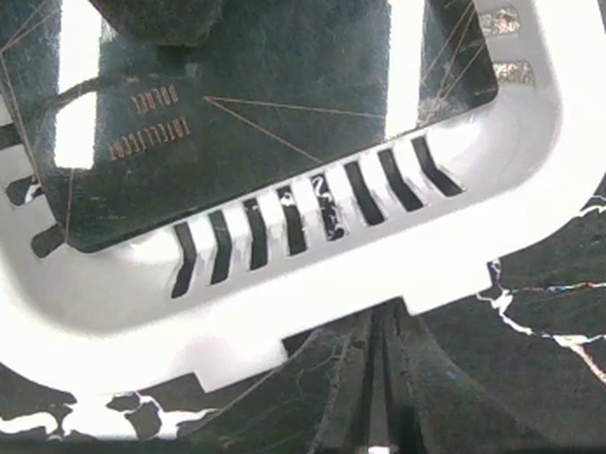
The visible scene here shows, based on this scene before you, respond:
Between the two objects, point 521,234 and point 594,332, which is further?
point 594,332

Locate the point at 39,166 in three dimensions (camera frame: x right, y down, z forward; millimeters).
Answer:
(-46, -11, 140)

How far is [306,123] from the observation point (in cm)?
14.3

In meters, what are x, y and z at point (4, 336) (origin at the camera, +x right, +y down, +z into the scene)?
(-0.045, 0.017, 0.120)

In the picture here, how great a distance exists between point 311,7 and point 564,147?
54mm

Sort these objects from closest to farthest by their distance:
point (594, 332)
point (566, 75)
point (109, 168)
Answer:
point (566, 75) → point (109, 168) → point (594, 332)

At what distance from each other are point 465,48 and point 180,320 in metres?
0.074

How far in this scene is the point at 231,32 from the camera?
5.48 inches

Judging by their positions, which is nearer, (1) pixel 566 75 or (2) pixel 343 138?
(1) pixel 566 75

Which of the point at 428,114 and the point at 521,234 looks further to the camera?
the point at 428,114

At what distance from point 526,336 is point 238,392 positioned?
6.5 cm

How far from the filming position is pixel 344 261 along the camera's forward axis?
12.0 cm

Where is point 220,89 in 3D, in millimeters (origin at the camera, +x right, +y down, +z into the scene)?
(-15, -25, 140)

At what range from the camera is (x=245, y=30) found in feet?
0.457

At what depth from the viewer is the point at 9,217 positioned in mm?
125

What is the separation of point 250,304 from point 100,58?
0.053m

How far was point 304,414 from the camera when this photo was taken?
0.086m

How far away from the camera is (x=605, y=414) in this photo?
0.169 m

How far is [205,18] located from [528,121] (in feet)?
0.186

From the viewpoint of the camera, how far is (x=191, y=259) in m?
0.143

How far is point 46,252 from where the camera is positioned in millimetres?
131

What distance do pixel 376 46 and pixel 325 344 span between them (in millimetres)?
60

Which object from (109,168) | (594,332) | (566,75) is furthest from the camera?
(594,332)
